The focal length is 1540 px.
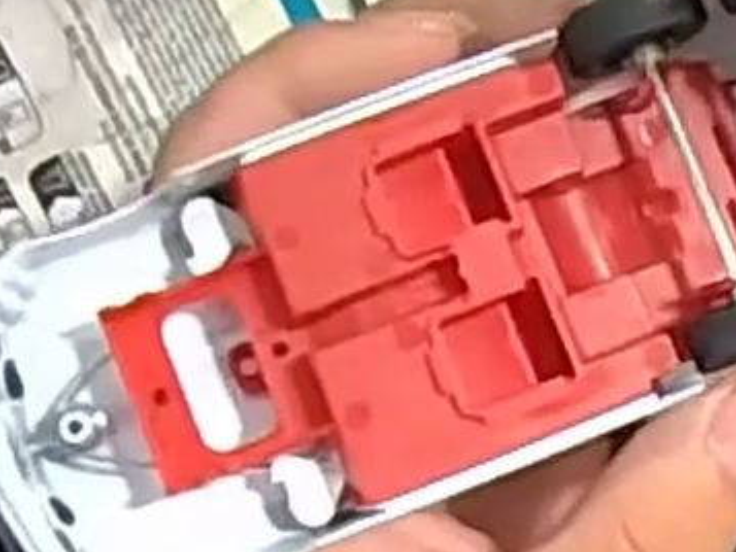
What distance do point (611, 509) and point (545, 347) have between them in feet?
0.08

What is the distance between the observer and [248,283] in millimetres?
210

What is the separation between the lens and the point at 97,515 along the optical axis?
0.21 m

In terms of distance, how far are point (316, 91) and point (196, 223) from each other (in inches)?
0.96

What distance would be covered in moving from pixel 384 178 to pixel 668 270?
44 millimetres

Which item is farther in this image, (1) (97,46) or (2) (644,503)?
(1) (97,46)

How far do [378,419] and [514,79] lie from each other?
50 mm

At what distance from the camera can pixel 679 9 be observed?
0.20m

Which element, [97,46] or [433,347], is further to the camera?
[97,46]

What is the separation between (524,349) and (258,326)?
0.117 ft

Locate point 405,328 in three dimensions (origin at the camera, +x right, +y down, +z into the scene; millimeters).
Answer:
(5, 7, 201)

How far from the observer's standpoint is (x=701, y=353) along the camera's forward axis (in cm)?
20.4

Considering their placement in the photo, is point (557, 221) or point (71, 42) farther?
point (71, 42)

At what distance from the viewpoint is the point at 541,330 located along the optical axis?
0.670 feet

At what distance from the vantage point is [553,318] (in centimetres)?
20.4

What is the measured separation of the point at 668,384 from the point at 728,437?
0.01 metres

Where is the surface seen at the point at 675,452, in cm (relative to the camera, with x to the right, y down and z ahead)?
(4.1, 2.4, 20.4)

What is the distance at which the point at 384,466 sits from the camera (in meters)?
0.20

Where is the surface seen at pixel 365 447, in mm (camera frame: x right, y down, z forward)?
(0, 22, 200)

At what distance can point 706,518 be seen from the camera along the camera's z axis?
0.20 m

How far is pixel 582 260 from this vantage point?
21.5cm
